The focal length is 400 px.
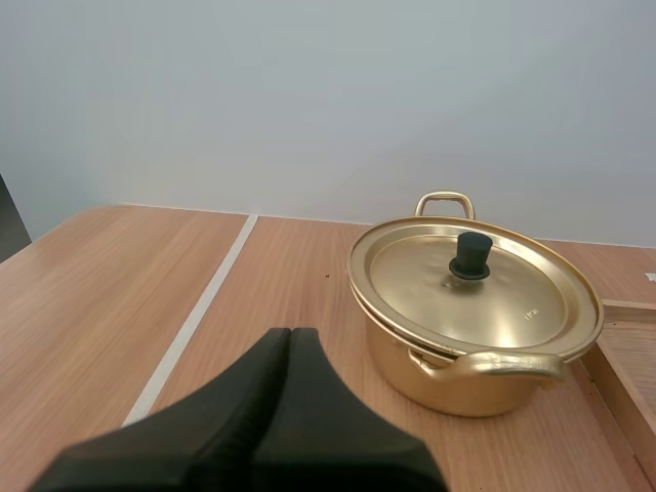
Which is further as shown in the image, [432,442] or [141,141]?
[141,141]

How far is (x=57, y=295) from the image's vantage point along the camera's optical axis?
353 millimetres

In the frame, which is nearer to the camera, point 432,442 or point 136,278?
point 432,442

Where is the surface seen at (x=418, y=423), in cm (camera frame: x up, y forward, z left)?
(-11.7, 25.8, -5.4)

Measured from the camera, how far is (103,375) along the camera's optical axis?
27.9cm

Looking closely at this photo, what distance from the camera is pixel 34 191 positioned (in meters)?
0.524

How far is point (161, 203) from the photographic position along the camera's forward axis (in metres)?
0.516

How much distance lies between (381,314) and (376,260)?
6.2 centimetres

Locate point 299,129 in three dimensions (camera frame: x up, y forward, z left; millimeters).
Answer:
(129, 446, 40)

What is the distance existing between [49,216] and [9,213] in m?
0.065

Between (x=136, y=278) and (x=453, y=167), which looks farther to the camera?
(x=453, y=167)

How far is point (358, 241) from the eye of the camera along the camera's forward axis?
30.5 cm

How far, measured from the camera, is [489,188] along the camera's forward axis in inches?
18.06

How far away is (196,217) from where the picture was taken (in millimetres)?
496

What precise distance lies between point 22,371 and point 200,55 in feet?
1.077

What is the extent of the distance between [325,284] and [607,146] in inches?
13.16

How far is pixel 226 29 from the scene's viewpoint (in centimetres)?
39.8
